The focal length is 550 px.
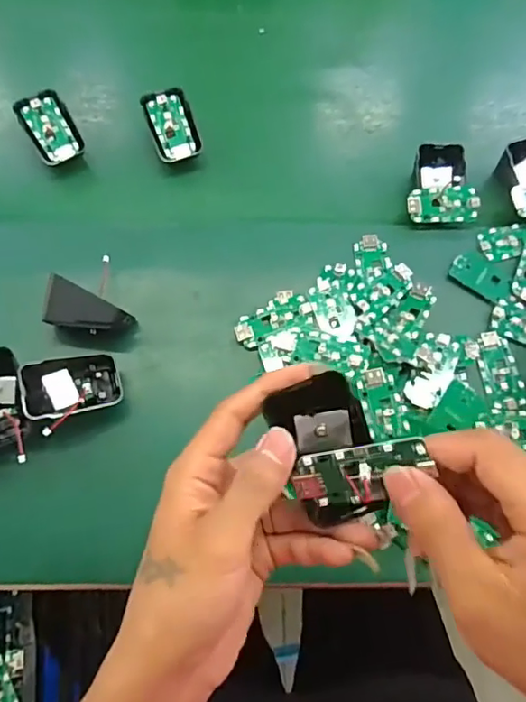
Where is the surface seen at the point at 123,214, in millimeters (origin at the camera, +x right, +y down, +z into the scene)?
(-138, -135, 534)

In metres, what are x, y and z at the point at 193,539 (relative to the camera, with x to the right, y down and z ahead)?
(-0.031, 0.083, 0.246)

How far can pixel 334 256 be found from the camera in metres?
0.490

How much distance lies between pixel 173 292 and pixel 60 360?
0.110 m

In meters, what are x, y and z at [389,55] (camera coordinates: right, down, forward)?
(0.174, -0.409, 0.747)

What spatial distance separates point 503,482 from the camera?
22.2 centimetres

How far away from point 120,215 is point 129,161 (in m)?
0.065

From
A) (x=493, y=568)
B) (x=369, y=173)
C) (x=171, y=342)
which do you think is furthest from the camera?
(x=369, y=173)

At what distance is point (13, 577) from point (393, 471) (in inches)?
12.07

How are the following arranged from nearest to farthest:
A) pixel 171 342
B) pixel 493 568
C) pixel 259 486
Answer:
1. pixel 493 568
2. pixel 259 486
3. pixel 171 342

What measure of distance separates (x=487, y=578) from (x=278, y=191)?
16.82 inches

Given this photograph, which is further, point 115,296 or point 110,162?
point 110,162

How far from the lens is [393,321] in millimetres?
457

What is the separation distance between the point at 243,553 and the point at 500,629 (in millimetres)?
105

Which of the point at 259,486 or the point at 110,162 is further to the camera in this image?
the point at 110,162

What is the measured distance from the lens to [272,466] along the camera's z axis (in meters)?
0.253

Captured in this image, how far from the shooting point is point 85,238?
0.515 metres

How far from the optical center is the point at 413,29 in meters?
0.720

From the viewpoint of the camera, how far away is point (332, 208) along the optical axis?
0.538 meters

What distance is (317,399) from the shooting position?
26.7 centimetres

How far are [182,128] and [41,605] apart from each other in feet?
1.429

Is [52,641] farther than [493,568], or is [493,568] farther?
[52,641]

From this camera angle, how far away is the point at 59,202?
52.4 centimetres
